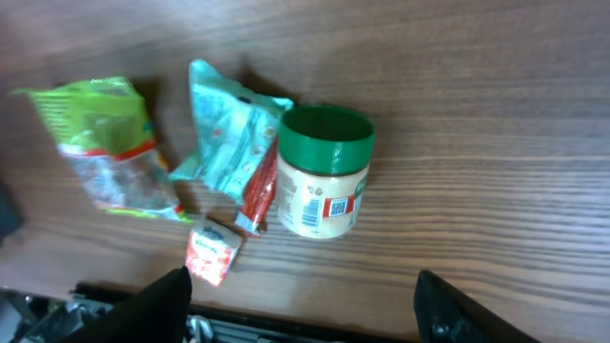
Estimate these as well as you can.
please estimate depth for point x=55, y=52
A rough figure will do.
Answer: 303mm
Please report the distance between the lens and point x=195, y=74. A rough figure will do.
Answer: 223mm
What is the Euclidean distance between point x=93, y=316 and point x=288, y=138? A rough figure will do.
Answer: 536mm
